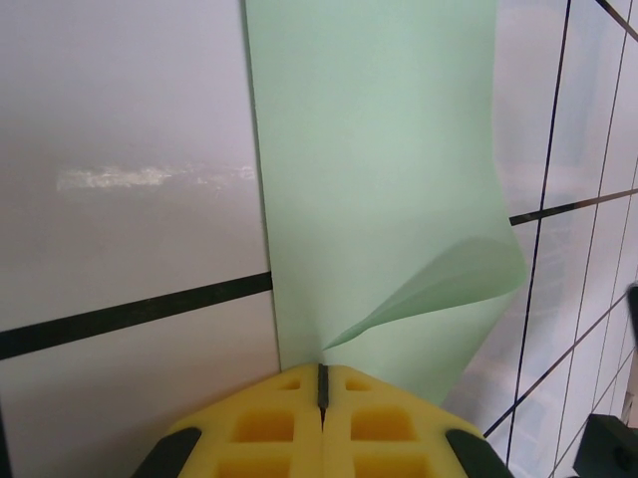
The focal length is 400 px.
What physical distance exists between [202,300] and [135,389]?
1.8cm

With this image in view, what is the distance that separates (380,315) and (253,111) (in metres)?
0.065

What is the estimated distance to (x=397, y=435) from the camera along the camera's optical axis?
7.2 cm

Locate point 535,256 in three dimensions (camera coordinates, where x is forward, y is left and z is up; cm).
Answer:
(18.7, -10.5, -0.7)

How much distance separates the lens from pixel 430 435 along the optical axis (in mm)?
62

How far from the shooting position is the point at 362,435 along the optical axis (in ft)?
0.240

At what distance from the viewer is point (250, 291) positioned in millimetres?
79

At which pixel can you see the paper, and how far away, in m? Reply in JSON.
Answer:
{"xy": [379, 179], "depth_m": 0.100}

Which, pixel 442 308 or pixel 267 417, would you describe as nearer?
pixel 267 417

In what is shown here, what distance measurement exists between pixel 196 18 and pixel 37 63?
2.5 cm

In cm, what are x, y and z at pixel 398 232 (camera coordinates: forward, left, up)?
(10.9, -2.2, 0.2)

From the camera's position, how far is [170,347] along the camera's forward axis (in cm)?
6.9

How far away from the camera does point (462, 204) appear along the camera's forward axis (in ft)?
0.428

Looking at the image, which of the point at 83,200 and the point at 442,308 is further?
the point at 442,308

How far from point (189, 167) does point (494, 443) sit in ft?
0.661

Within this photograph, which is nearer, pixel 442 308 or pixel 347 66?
pixel 347 66

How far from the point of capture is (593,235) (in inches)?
10.03

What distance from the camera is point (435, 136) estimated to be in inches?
4.47
